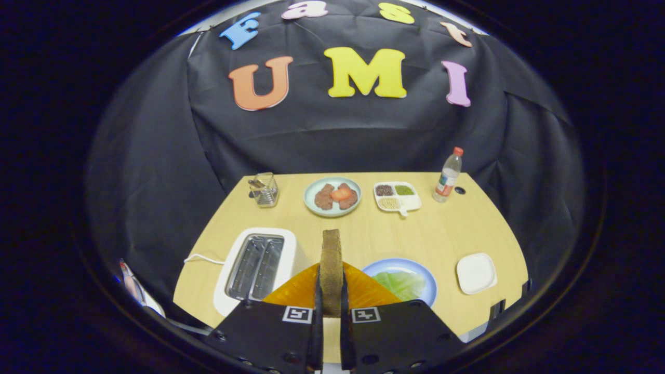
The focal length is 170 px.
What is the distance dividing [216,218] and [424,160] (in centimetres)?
102.6

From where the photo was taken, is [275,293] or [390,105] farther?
[390,105]

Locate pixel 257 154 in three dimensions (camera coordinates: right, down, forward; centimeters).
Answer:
(-40.9, -21.6, 77.2)

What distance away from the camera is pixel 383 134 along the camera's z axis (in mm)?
731

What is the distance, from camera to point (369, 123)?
2.300ft

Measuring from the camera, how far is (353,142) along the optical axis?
0.757 meters

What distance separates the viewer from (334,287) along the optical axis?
94 mm

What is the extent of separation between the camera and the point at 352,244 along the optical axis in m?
0.429

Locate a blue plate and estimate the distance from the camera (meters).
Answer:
[384,266], 0.342 meters

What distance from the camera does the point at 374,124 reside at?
703 mm

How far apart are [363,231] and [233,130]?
80.7cm

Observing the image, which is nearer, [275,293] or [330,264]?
[275,293]

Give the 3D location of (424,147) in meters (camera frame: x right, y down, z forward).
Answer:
(0.456, -0.263, 0.760)

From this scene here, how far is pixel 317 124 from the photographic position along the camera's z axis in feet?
2.309

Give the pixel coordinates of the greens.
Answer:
[402,284]

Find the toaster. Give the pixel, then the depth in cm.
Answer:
(257, 267), 21.7 cm

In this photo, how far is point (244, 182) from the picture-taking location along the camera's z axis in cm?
72.8

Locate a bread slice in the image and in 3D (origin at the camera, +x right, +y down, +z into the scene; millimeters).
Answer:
(331, 265), at (-4, 62, 112)

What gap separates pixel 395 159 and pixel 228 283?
0.860 meters

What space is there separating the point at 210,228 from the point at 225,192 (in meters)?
0.529

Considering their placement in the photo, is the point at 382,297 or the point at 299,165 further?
the point at 299,165
